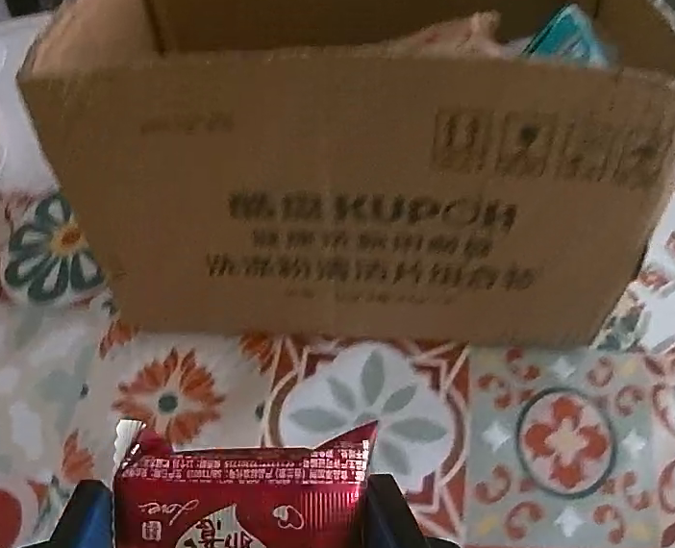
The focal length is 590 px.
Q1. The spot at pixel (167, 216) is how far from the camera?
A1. It's about 218 mm away.

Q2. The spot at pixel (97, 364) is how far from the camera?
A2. It's about 277 mm away.

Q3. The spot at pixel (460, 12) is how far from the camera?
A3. It's about 289 mm away.

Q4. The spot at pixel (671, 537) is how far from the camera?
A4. It's about 216 mm away.

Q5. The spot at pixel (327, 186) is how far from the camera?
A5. It's about 203 mm away.

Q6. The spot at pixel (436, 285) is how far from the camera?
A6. It's about 240 mm away.

